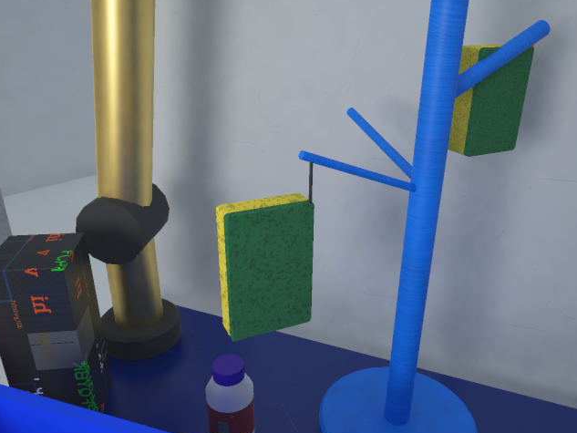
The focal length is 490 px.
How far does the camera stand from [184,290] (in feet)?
2.558

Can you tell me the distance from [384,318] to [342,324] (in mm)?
63

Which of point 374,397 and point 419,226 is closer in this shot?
point 419,226

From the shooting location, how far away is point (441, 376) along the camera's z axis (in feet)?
1.883

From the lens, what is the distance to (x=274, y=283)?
0.368m

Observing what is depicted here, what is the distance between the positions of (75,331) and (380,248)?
35.8 centimetres

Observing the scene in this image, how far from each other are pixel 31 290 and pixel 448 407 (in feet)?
1.385

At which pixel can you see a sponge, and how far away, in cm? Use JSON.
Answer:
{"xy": [489, 104], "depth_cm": 40.1}

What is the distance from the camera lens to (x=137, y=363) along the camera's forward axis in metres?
0.596

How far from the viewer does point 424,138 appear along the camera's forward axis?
1.240 feet

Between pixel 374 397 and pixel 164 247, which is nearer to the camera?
pixel 374 397

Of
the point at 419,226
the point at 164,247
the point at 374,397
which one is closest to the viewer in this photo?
the point at 419,226

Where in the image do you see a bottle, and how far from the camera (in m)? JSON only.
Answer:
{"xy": [231, 405], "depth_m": 0.445}

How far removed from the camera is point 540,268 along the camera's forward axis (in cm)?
54.6

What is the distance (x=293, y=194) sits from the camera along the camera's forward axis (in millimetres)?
372

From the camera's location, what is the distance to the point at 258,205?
13.79 inches

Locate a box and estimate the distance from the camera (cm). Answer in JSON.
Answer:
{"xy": [47, 318], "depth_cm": 44.4}

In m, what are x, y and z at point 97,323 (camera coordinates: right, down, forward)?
(-0.201, 0.113, 0.522)

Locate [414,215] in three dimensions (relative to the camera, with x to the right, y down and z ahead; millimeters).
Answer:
(103, -1, 403)

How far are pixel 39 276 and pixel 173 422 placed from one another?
0.672ft
